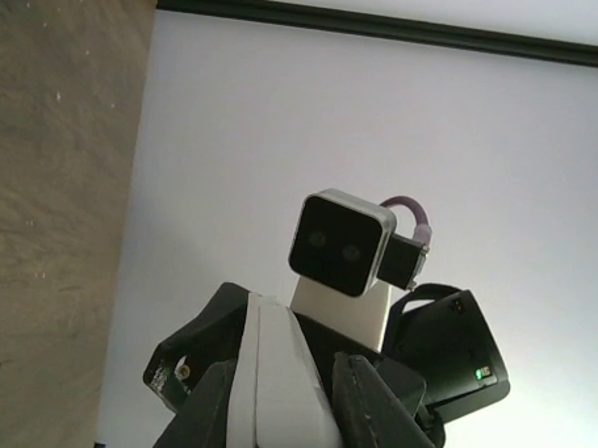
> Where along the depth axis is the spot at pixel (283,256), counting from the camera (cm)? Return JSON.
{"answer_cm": 83.6}
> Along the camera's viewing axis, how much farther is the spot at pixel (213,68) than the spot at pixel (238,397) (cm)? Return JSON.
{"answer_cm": 77.7}
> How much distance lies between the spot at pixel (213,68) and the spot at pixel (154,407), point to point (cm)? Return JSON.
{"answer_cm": 55.1}
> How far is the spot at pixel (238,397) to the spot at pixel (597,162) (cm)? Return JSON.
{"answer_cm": 101.4}
